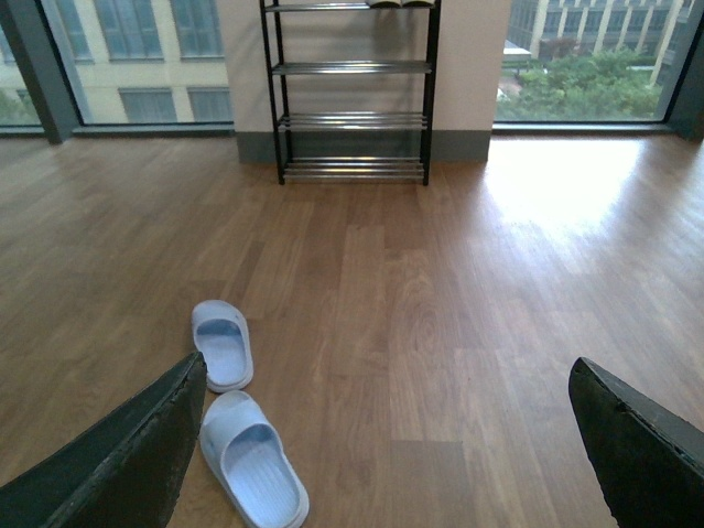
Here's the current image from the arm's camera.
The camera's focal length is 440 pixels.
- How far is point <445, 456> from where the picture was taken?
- Its depth is about 63.1 centimeters.
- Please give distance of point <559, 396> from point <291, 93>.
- It's about 134.8 centimeters.
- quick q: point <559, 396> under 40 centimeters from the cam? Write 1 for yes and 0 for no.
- 0
